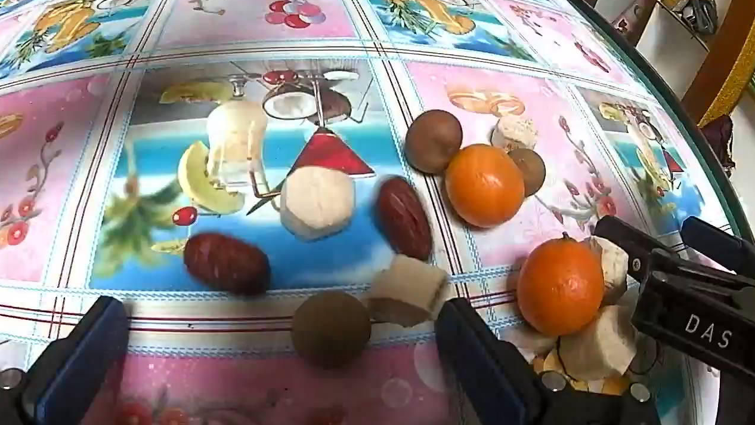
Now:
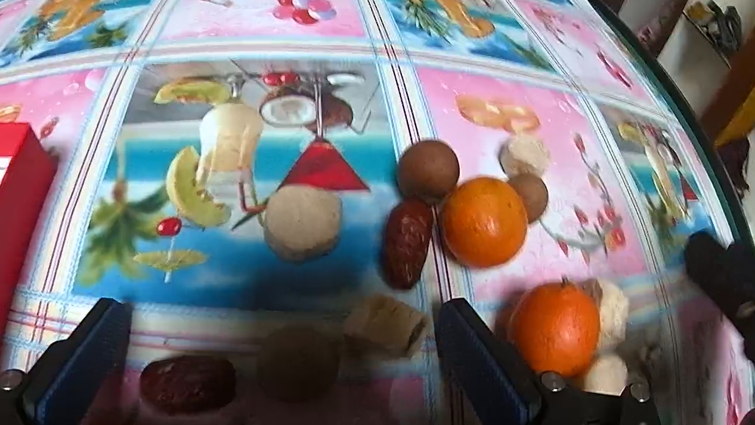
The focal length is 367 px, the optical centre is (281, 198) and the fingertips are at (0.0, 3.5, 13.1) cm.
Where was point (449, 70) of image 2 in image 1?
[436, 64]
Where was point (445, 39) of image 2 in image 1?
[430, 36]
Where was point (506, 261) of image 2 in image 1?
[510, 222]
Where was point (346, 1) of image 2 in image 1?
[333, 5]
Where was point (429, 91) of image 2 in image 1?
[419, 82]
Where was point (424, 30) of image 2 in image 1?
[410, 29]
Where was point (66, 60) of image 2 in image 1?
[66, 69]
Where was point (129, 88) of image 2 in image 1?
[132, 91]
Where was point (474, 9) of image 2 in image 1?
[454, 8]
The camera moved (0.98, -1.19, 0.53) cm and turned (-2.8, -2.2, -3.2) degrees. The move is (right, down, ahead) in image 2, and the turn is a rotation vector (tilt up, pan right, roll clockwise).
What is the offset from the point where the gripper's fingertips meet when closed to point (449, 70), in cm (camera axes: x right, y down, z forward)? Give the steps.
In image 1: (436, 64)
Lens distortion: significant, but it mostly cancels in the depth
With the camera's turn undone = (436, 64) rotated by (2.8, 2.2, 3.2) degrees = (464, 50)
Disparity in y = 50 − 70 = -20 px
Pixels from centre = 50 − 198 = -148 px
Depth = (focal length × move down − pixels from centre × move ahead) / disparity = (367 × (-1.19) − (-148) × 0.53) / (-20) = (-436.73 − (-78.44)) / (-20) = -358.29 / (-20) = 17.9 cm
Right of the camera ≈ 9.3 cm
Down from the camera ≈ -7.1 cm
From the fingertips = (right, down, depth) − fingertips = (9.3, -7.1, 17.9) − (0.0, 3.5, 13.1) = (9.3, -10.6, 4.8) cm
Between the fingers? no
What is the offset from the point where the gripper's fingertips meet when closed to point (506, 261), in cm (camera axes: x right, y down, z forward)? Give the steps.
In image 1: (510, 222)
Lens distortion: too large to triangulate
Estimated depth ≈ 10.3 cm
Right of the camera ≈ 7.4 cm
Down from the camera ≈ 2.0 cm
From the fingertips = (right, down, depth) − fingertips = (7.4, 2.0, 10.3) − (0.0, 3.5, 13.1) = (7.4, -1.5, -2.8) cm
Between the fingers? no
